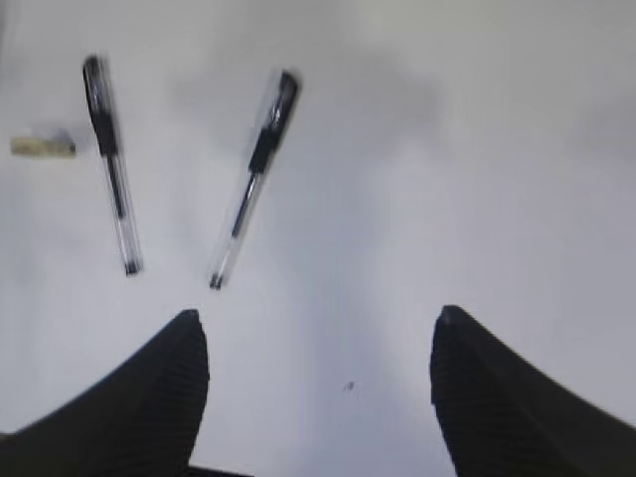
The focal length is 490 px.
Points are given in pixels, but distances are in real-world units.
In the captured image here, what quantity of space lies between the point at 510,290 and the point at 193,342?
23.7cm

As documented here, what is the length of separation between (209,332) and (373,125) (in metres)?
0.17

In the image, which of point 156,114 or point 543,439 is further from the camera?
point 156,114

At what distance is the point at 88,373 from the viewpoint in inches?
13.29

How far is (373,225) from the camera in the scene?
1.001ft

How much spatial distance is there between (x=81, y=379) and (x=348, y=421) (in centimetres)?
18.5

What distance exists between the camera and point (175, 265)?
1.066ft

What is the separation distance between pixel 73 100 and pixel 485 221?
279mm

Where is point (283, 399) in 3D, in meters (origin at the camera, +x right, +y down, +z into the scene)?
(-0.023, 0.118, 0.319)

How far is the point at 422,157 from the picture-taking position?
299 millimetres

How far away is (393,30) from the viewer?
0.30 metres

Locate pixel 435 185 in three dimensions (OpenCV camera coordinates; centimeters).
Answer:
(7.1, -2.1, 29.8)

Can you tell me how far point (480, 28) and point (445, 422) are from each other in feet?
0.82

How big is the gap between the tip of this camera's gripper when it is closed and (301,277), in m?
0.19

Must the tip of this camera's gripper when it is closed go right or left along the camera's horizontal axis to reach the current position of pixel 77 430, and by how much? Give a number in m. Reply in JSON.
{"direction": "left", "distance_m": 0.033}

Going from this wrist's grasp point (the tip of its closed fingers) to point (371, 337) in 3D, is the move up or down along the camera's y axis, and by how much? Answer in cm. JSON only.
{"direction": "down", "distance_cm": 4.9}

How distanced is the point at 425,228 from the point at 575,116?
0.350 ft

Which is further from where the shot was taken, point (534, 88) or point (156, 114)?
point (156, 114)

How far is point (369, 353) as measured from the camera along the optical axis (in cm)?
30.9

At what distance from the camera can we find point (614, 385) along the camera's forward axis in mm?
289

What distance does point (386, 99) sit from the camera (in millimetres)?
301

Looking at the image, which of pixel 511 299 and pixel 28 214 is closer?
pixel 511 299

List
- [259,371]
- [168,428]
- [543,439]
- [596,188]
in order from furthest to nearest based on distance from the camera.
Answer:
[259,371] → [596,188] → [168,428] → [543,439]

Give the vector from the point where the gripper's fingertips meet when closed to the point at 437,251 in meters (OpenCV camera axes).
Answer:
(0.074, -0.006, 0.179)

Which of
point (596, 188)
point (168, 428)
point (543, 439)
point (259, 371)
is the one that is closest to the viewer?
point (543, 439)

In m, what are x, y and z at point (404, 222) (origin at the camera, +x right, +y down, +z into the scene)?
(0.053, 0.002, 0.302)

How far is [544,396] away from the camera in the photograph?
3.11 inches
